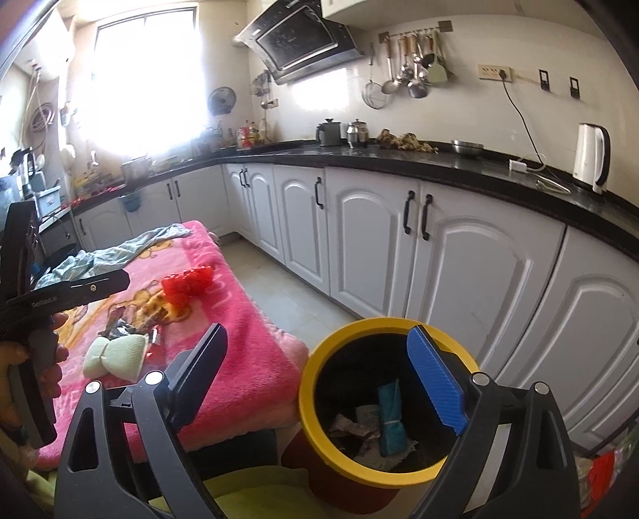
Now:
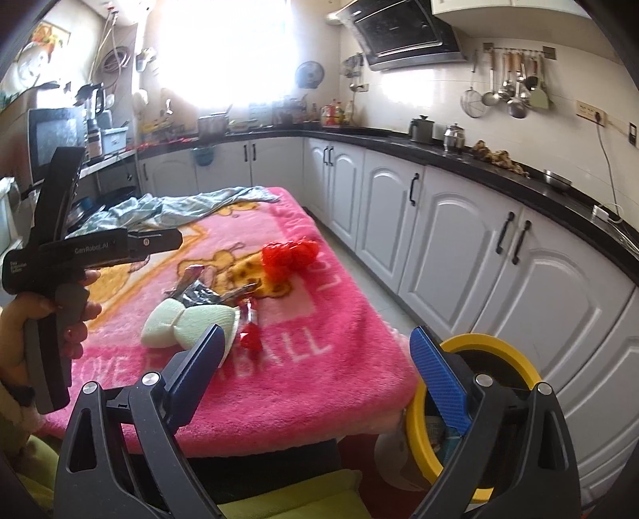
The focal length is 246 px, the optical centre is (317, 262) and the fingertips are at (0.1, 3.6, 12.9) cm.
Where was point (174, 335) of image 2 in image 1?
[102, 363]
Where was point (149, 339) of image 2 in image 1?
[87, 372]
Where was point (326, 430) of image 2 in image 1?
[220, 425]
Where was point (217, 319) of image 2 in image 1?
[129, 345]
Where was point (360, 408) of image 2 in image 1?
[242, 402]
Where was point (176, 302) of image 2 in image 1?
[103, 339]
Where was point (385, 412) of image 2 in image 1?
[272, 405]
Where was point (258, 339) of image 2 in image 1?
[163, 357]
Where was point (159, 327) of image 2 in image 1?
[91, 360]
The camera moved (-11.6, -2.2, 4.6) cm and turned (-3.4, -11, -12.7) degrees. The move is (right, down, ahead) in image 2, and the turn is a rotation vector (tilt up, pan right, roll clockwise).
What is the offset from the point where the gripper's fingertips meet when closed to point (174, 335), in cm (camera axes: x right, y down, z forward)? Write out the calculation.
Match in image 1: (102, 363)
Lens distortion: too large to triangulate
Depth ~ 24.7 cm
Right of the camera ~ -17.1 cm
Down from the camera ~ 8.6 cm
From the fingertips = (right, down, depth) - fingertips = (-17.1, 8.6, 24.7) - (0.1, 3.6, 12.9) = (-17.2, 5.0, 11.8) cm
If I closed now, would that point be between the fingertips? no
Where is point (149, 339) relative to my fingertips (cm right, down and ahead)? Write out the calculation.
Match in image 1: (87, 372)
Lens distortion: too large to triangulate
Depth ~ 24.3 cm
Right of the camera ~ -21.1 cm
Down from the camera ~ 9.7 cm
From the fingertips = (right, down, depth) - fingertips = (-21.1, 9.7, 24.3) - (0.1, 3.6, 12.9) = (-21.2, 6.1, 11.4) cm
If I closed now, would that point be between the fingertips? no
